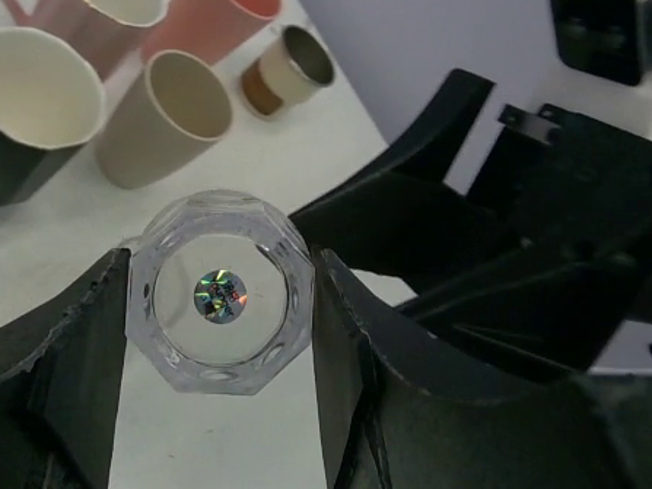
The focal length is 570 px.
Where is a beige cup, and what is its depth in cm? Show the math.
Location: (155, 151)
Endpoints: (125, 187), (208, 67)
Apparent span = sqrt((208 - 125)^2 + (187 - 67)^2) = 146 px
Physical span: about 11.7 cm
Depth = focal length * physical span / apparent span = 570 * 11.7 / 146 = 45.7 cm
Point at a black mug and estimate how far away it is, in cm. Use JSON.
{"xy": [25, 107], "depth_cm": 33.5}
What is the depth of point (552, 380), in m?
0.178
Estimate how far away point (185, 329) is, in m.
0.161
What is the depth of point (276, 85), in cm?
59.9
